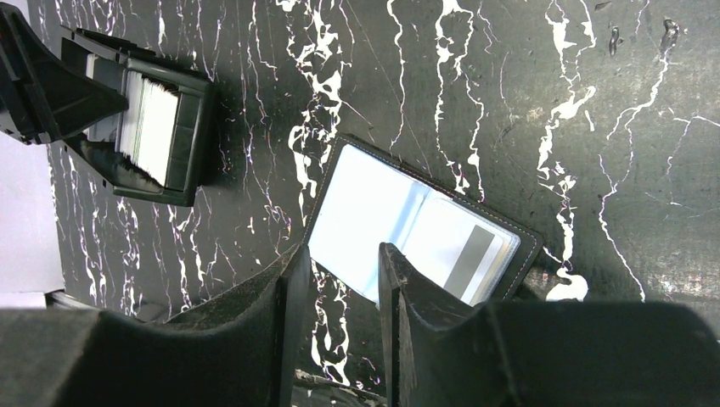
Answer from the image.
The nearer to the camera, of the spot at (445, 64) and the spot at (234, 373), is the spot at (234, 373).
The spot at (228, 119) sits 35cm from the camera.
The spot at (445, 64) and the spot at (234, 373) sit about 22cm from each other.
